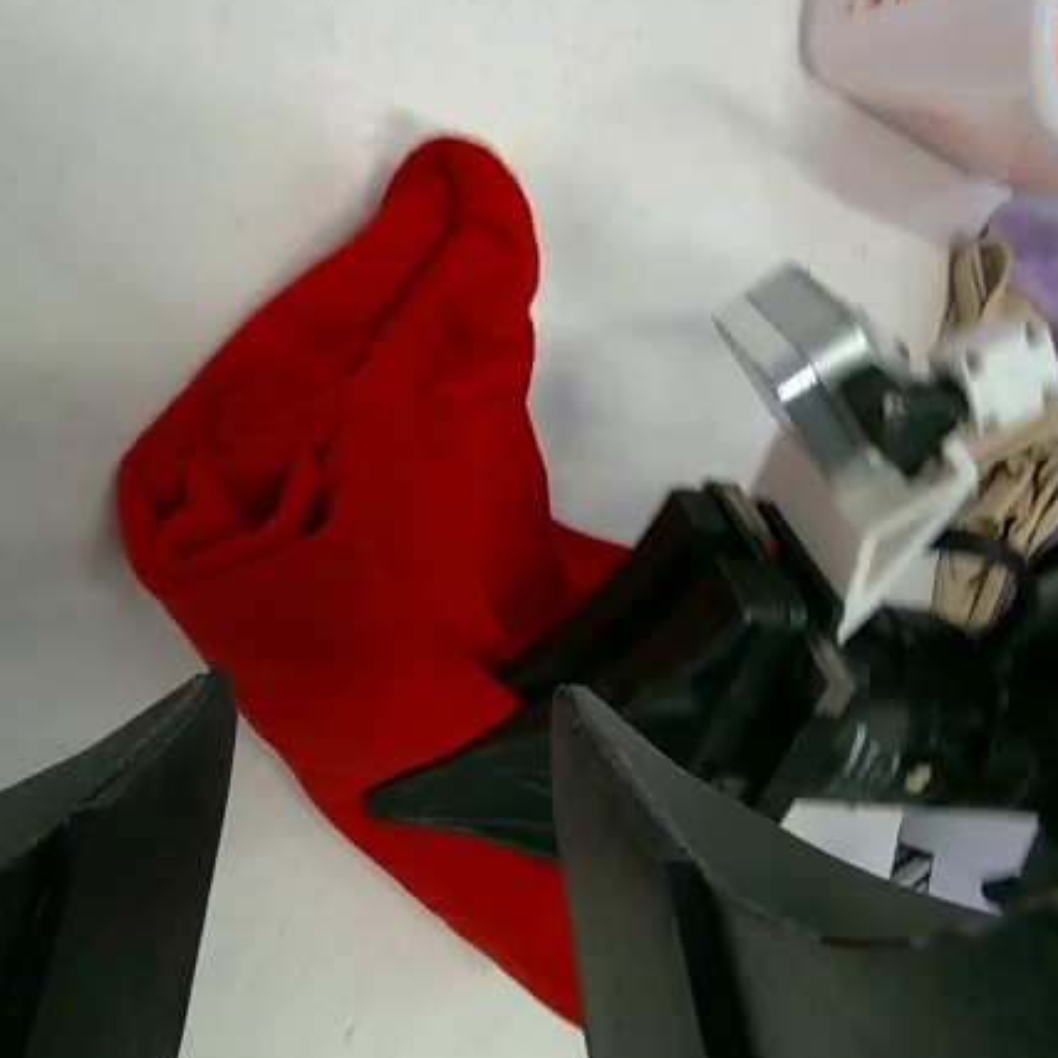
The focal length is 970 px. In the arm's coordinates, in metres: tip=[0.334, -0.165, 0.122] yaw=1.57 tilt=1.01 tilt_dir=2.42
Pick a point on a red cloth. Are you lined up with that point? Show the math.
Red cloth: pixel (338, 519)
Spot straight below the gripper: (65, 598)
Error right in the picture ~ 0.048 m
Error up in the picture ~ 0.018 m
Picture right, in the arm's axes = (cos(yaw), sin(yaw)) = (cos(1.57), sin(1.57)) = (0.001, 1.000)
Picture up, in the arm's axes = (-sin(yaw), cos(yaw)) = (-1.000, 0.001)
Move = error right * picture right + error up * picture up = 0.048 * (0.001, 1.000) + 0.018 * (-1.000, 0.001) = (-0.018, 0.048) m
Target = tip + move = (0.334, -0.165) + (-0.018, 0.048) = (0.316, -0.117) m
Distance to move = sqrt((-0.018)**2 + 0.048**2) = 0.051 m
Lined up (within 0.02 m)? 0.051 >= 0.02, so no
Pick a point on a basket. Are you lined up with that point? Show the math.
Basket: pixel (955, 65)
Spot straight below the gripper: (65, 598)
Error right in the picture ~ 0.321 m
Error up in the picture ~ 0.173 m
Picture right, in the arm's axes = (cos(yaw), sin(yaw)) = (cos(1.57), sin(1.57)) = (0.001, 1.000)
Picture up, in the arm's axes = (-sin(yaw), cos(yaw)) = (-1.000, 0.001)
Move = error right * picture right + error up * picture up = 0.321 * (0.001, 1.000) + 0.173 * (-1.000, 0.001) = (-0.173, 0.321) m
Target = tip + move = (0.334, -0.165) + (-0.173, 0.321) = (0.161, 0.156) m
Distance to move = sqrt((-0.173)**2 + 0.321**2) = 0.365 m
Lined up (within 0.02 m)? 0.365 >= 0.02, so no
